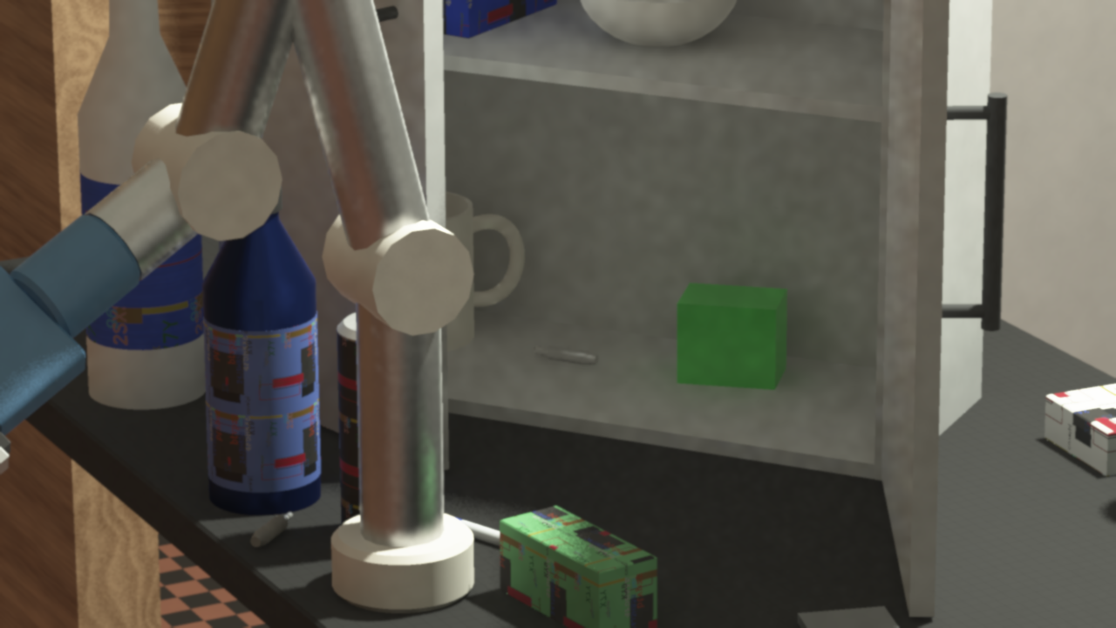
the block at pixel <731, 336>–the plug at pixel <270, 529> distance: 0.4 metres
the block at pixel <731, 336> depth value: 2.8 metres
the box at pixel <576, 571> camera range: 2.4 metres
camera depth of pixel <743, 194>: 2.8 metres
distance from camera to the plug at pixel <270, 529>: 2.5 metres
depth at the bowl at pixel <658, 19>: 2.7 metres
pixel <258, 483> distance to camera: 2.6 metres
